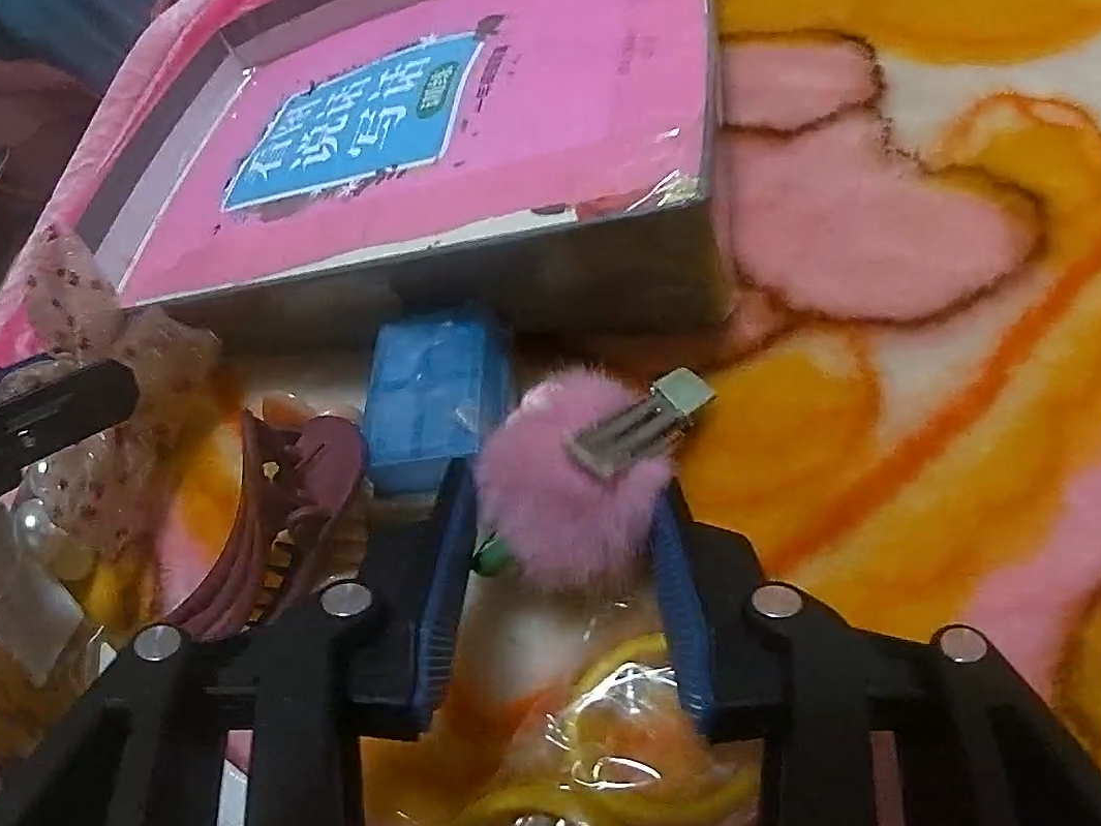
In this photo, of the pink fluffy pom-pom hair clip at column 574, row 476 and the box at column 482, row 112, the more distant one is the box.
